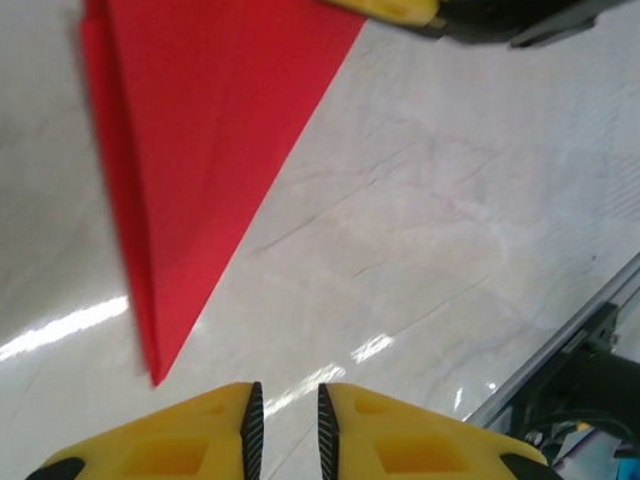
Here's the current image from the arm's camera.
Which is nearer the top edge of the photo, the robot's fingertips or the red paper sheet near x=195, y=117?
The red paper sheet near x=195, y=117.
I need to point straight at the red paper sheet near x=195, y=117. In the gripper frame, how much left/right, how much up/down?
2.4 cm to the left and 4.4 cm up.
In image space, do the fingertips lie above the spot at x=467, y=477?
Yes.
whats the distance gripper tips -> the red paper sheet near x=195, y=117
7.6 cm.
